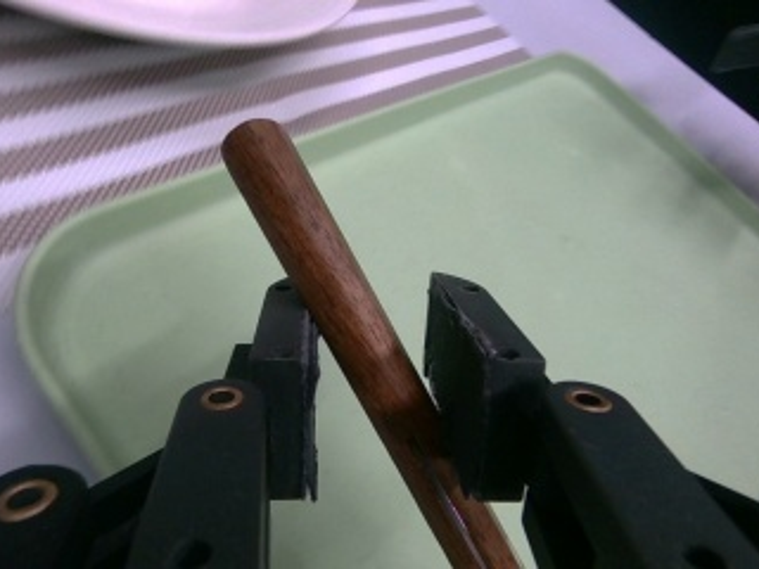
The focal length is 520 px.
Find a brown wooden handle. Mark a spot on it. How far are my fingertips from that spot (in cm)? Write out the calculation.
Where the fingertips would meet: pixel (371, 318), depth: about 11.4 cm
Brown wooden handle: pixel (323, 254), depth: about 8.6 cm
Forward = object depth - fingertip depth = 8.6 - 11.4 = -2.8 cm
Right of the fingertips: about -1.0 cm
Down from the fingertips: about -1.2 cm
Straight-line distance = sqrt(forward^2 + right^2 + down^2) = sqrt((-2.8)^2 + (-1.0)^2 + (-1.2)^2) = 3.2 cm
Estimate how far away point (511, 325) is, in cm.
8.3
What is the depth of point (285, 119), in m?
0.210
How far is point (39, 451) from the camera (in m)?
0.116
